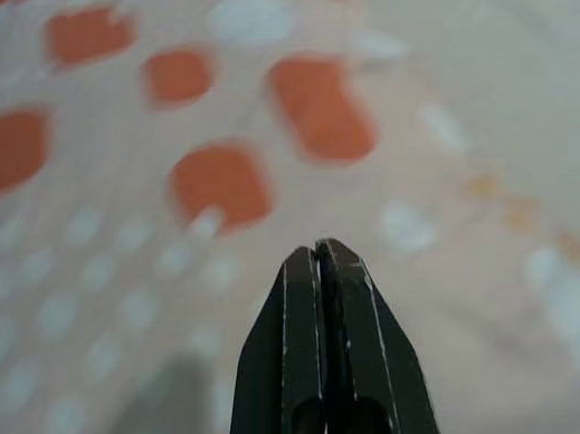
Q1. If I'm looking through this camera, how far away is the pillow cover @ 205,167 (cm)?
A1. Roughly 19.4 cm

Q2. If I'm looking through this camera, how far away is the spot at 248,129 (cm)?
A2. Roughly 20.5 cm

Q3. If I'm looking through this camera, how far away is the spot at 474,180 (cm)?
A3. Roughly 20.7 cm

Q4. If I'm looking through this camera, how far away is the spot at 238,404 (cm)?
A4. Roughly 6.8 cm

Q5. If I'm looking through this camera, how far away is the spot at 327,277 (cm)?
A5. Roughly 9.0 cm

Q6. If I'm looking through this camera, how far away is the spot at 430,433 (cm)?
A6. Roughly 6.3 cm

